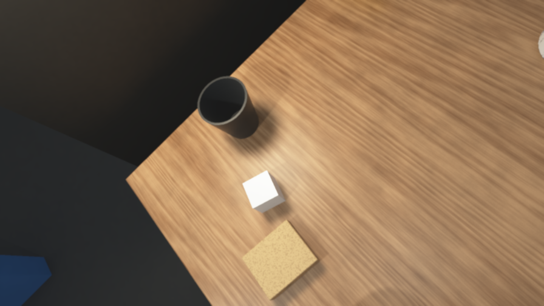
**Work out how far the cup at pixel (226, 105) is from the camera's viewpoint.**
Approx. 0.516 m

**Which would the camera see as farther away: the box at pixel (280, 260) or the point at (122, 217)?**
The point at (122, 217)

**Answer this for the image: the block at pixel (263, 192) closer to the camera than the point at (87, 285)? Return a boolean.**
True

